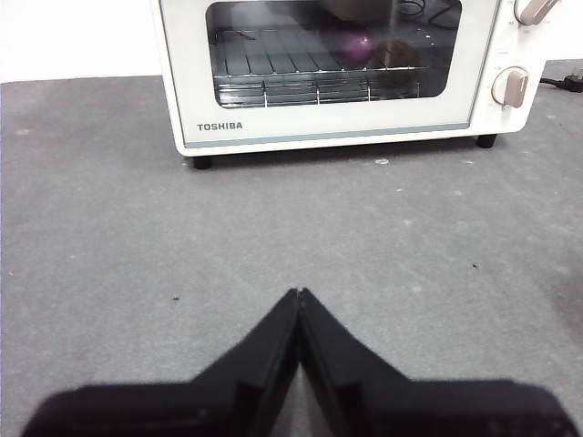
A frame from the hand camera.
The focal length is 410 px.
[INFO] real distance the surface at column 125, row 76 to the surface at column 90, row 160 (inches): 12
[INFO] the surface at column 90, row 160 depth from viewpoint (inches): 18
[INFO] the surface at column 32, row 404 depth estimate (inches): 9
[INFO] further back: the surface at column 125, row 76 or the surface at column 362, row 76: surface at column 125, row 76
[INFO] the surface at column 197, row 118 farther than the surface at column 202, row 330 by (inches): 5
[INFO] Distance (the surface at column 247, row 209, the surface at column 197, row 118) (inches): 4
